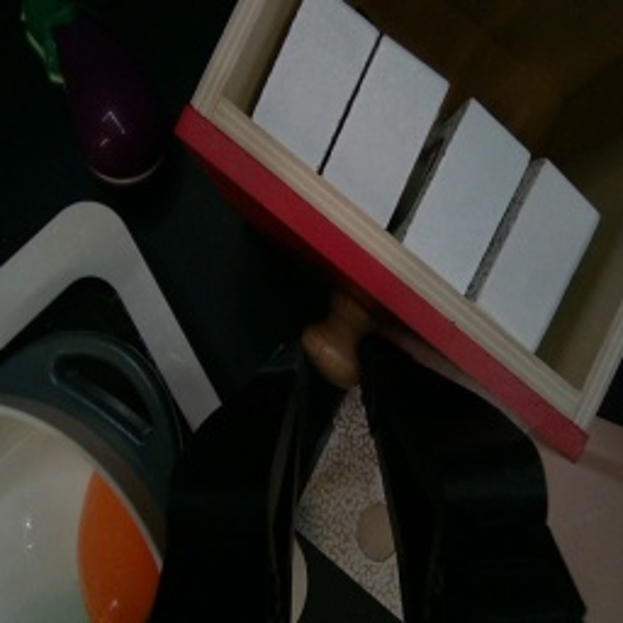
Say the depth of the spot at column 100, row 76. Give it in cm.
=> Approx. 15 cm
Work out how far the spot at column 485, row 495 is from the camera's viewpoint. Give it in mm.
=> Approx. 71 mm
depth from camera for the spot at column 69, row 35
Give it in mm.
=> Approx. 150 mm
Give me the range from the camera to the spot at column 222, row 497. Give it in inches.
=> Approx. 3 in
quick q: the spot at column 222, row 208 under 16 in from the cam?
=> Yes
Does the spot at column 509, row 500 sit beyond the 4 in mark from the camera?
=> No
